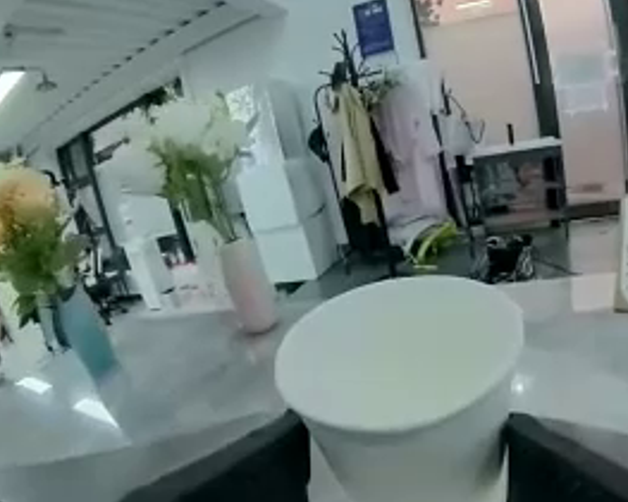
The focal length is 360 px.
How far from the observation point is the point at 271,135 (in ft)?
9.415

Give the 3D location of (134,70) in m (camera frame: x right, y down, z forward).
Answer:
(-2.121, -1.999, 3.848)

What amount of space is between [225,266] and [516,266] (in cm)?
190.9

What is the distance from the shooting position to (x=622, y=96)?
2.080m

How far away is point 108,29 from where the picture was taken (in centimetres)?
294.6

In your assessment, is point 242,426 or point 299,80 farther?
point 299,80

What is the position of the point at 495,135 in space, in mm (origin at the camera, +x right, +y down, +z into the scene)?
(1487, -987, 2665)

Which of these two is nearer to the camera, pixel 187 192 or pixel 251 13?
pixel 187 192

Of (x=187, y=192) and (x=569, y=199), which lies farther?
(x=569, y=199)

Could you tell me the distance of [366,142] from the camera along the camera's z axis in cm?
213.2

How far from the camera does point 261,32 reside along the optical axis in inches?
121.20

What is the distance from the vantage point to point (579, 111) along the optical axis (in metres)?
2.295

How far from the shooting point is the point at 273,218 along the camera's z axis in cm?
299.3

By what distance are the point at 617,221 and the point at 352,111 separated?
7.698 ft

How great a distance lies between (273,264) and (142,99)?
2862 millimetres

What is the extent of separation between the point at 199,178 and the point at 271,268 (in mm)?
2877

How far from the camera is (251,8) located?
278.9 cm

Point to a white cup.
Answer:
(402, 371)
